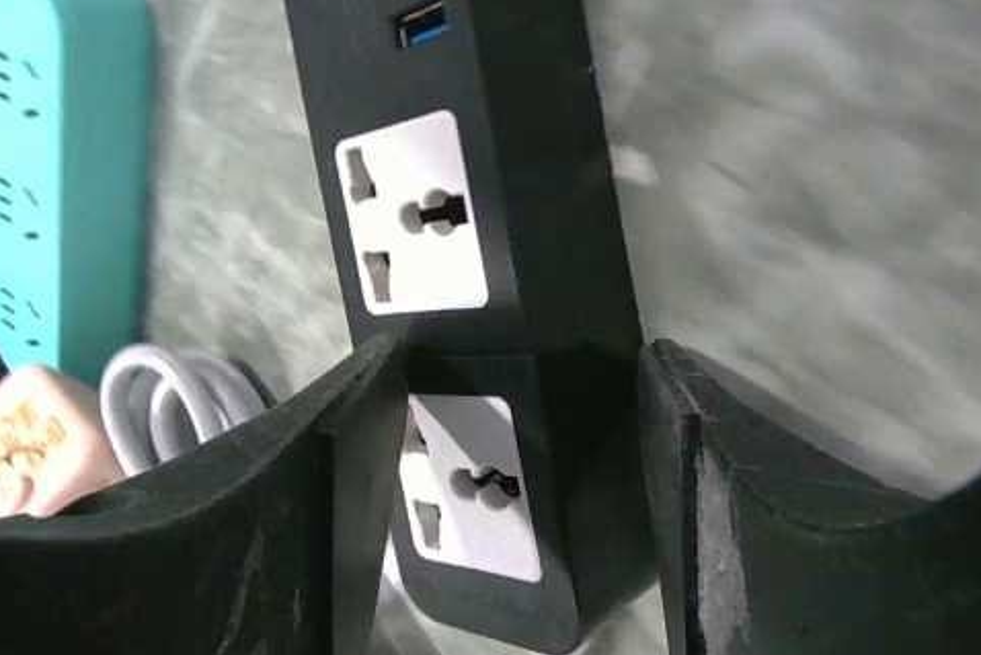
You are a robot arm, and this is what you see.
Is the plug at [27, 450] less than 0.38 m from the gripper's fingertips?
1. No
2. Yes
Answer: 2
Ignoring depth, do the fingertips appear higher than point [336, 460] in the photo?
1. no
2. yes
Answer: 2
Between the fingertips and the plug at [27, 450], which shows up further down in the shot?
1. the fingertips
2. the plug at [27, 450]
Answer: 2
